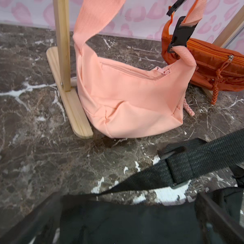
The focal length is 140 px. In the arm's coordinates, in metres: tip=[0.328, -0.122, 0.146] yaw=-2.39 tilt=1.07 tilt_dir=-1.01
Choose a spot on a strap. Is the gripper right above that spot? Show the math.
Strap: pixel (232, 145)
Spot straight below the gripper: (98, 207)
Offset right in the picture ≈ 0.086 m
Offset up in the picture ≈ 0.038 m
Picture right, in the arm's axes = (cos(yaw), sin(yaw)) = (cos(-2.39), sin(-2.39)) = (-0.731, -0.683)
Picture up, in the arm's axes = (-sin(yaw), cos(yaw)) = (0.683, -0.731)
Move = offset right × picture right + offset up × picture up = 0.086 × (-0.731, -0.683) + 0.038 × (0.683, -0.731) = (-0.037, -0.087) m
Target = tip + move = (0.328, -0.122) + (-0.037, -0.087) = (0.291, -0.209) m
Distance to move = √((-0.037)² + (-0.087)²) = 0.095 m
Lined up (within 0.02 m)? 0.095 ≥ 0.02, so no
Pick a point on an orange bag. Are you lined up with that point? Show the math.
Orange bag: pixel (221, 69)
Spot straight below the gripper: (98, 207)
Offset right in the picture ≈ 0.298 m
Offset up in the picture ≈ 0.313 m
Picture right, in the arm's axes = (cos(yaw), sin(yaw)) = (cos(-2.39), sin(-2.39)) = (-0.731, -0.683)
Picture up, in the arm's axes = (-sin(yaw), cos(yaw)) = (0.683, -0.731)
Move = offset right × picture right + offset up × picture up = 0.298 × (-0.731, -0.683) + 0.313 × (0.683, -0.731) = (-0.004, -0.432) m
Target = tip + move = (0.328, -0.122) + (-0.004, -0.432) = (0.324, -0.554) m
Distance to move = √((-0.004)² + (-0.432)²) = 0.432 m
Lined up (within 0.02 m)? 0.432 ≥ 0.02, so no
